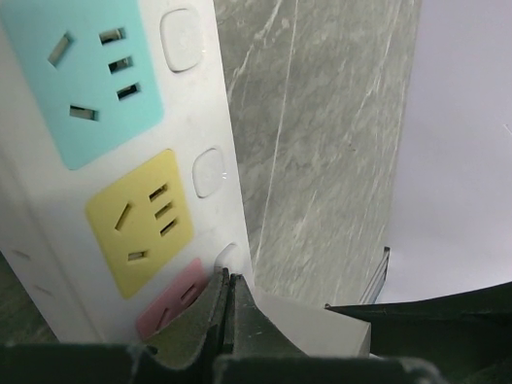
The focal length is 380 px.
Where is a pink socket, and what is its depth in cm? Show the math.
Pixel: (170, 296)
Endpoints: (139, 337), (204, 268)
Size in the image = √((204 − 139)² + (337 − 268)²) = 95 px
Real size ≈ 3.4 cm
Depth = focal length × real size / size in the image = 380 × 3.4 / 95 = 13.6 cm
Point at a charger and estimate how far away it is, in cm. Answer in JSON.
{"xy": [315, 330], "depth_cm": 16.7}
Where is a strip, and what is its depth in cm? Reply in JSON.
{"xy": [82, 204], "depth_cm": 9.0}
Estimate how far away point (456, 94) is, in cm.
53.4
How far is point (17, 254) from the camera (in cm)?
9.7
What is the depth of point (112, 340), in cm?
10.8
